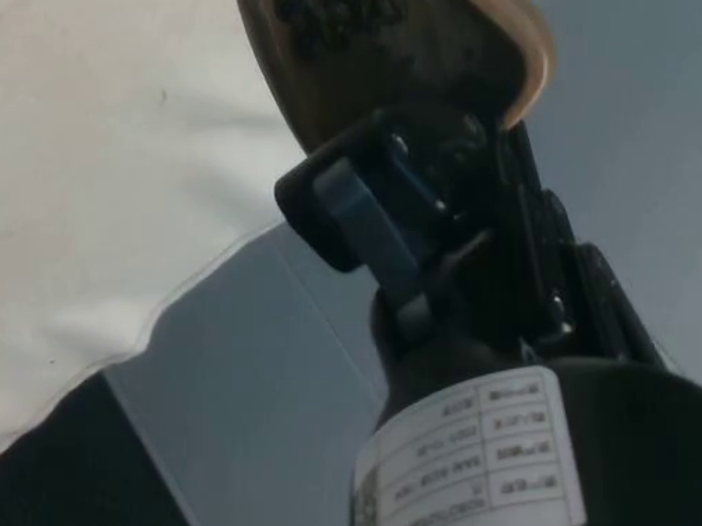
How far back from the lens is the point at column 648, row 109, in inches? Tell me briefly.
Maybe 41.5 inches.
Hey, which is nearer the camera, the point at column 284, row 447 or the point at column 102, row 228? Answer in a sentence.
I'd say the point at column 102, row 228.
Okay, the point at column 669, row 141 versus the point at column 185, row 92: which one's closer to the camera? Answer in a sentence.
The point at column 185, row 92 is the nearer one.
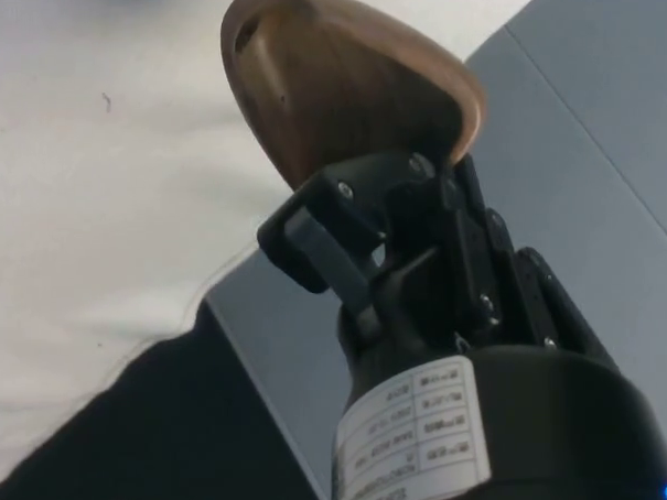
How far back from the lens is the point at column 27, row 47, in inches? Tell me briefly.
Maybe 10.4 inches.
Hey, which is nearer the camera, the point at column 234, row 111 or the point at column 596, row 185? Answer in a sentence.
I'd say the point at column 234, row 111.
Okay, the point at column 577, row 273 versus the point at column 302, row 371: which one's closer to the camera? Answer in a sentence.
The point at column 577, row 273 is the nearer one.
